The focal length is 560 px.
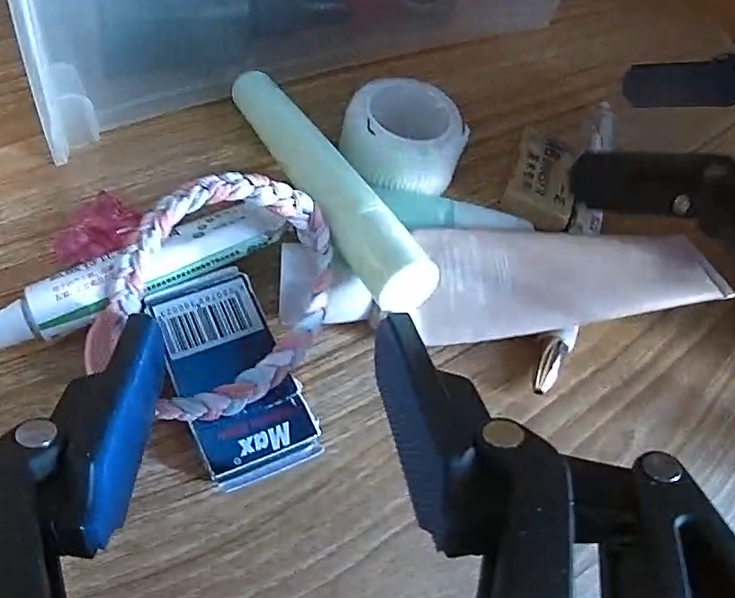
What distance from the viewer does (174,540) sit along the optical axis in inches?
4.51

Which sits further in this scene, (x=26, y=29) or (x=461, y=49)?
(x=461, y=49)

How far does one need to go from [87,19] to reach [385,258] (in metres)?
0.103

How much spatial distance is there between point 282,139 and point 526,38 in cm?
16.5

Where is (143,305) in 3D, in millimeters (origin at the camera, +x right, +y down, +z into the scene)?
(-55, 3, 129)

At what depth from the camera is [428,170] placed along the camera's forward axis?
164 millimetres

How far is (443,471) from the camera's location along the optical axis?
7.7 centimetres

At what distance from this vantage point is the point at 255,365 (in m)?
0.128

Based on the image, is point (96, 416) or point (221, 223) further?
point (221, 223)

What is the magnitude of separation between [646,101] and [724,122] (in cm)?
8.3

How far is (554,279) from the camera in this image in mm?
149

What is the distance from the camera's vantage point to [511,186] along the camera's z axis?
180 mm

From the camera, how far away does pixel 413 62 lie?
0.716 ft

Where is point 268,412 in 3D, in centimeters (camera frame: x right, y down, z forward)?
(-2.2, 2.7, 12.6)

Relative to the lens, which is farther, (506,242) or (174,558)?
(506,242)

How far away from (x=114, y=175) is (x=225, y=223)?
0.052 metres

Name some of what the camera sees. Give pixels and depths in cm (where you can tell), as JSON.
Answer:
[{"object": "pale green tube", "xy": [325, 183], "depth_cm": 13.7}, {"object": "braided pink-white ring", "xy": [240, 390]}, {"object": "tape roll", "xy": [403, 134]}, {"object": "pink tube", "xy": [559, 283], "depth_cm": 14.9}, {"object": "white-green tube", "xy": [111, 283], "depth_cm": 12.4}]

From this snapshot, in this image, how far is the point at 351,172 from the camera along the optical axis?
14.0 centimetres
